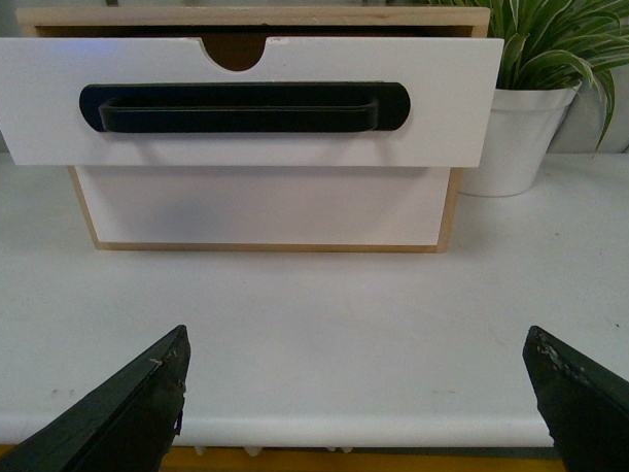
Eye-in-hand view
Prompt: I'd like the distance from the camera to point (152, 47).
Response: Around 25.9 cm

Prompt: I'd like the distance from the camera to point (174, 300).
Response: Around 34.1 cm

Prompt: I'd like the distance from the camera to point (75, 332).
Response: Around 31.0 cm

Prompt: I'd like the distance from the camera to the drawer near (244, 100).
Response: Around 25.7 cm

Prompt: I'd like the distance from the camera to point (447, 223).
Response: Around 39.1 cm

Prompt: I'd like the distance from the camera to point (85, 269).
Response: Around 38.1 cm

